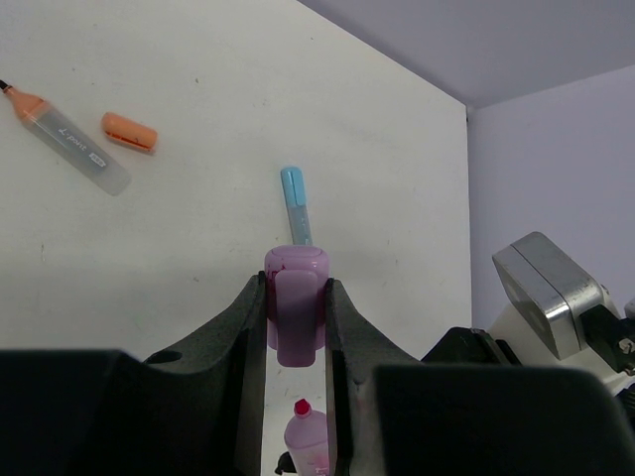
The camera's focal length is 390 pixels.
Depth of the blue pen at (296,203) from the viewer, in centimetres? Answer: 44.6cm
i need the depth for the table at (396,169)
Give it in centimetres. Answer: 61.4cm
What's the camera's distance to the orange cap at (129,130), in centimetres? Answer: 31.5cm
